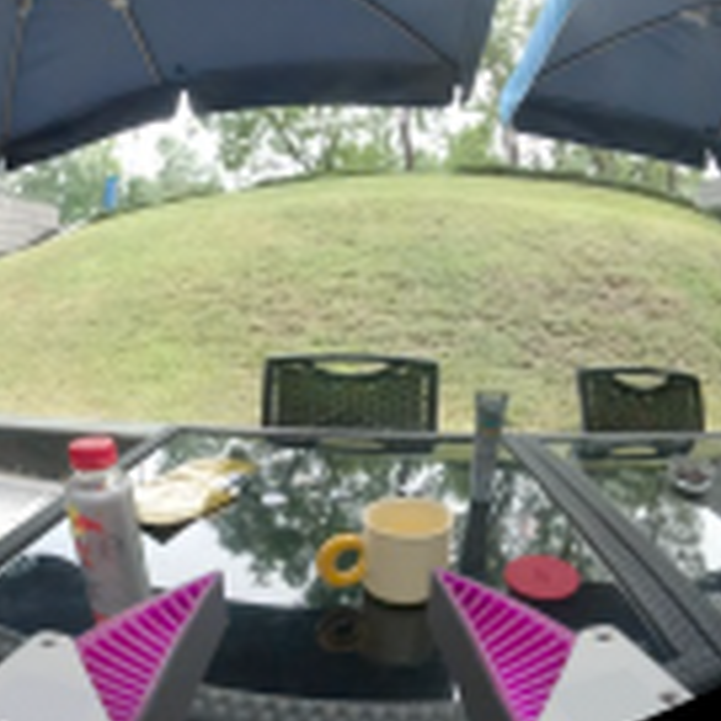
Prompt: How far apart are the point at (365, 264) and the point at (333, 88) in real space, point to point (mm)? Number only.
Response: 2552

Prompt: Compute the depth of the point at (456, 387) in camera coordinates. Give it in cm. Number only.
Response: 324.1

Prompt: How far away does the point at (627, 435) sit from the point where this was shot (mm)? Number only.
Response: 995

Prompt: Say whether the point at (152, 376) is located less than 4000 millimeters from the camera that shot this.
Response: yes

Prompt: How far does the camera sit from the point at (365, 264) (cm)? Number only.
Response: 428.8

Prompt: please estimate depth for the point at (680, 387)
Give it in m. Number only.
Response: 1.168

